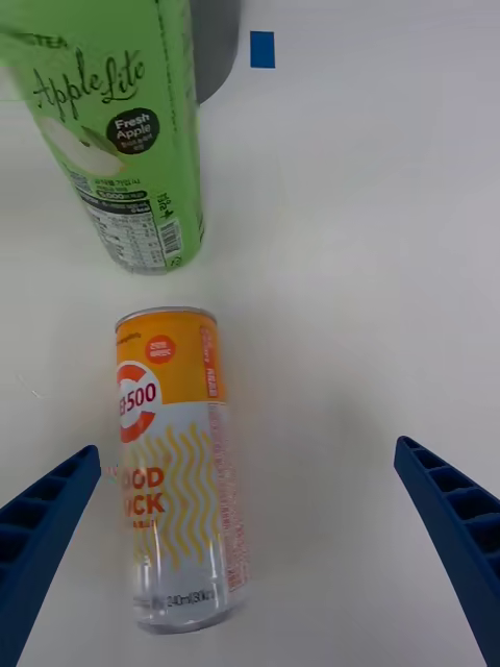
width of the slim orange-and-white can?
49 mm
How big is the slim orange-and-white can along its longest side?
132 mm
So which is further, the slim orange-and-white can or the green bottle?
The slim orange-and-white can
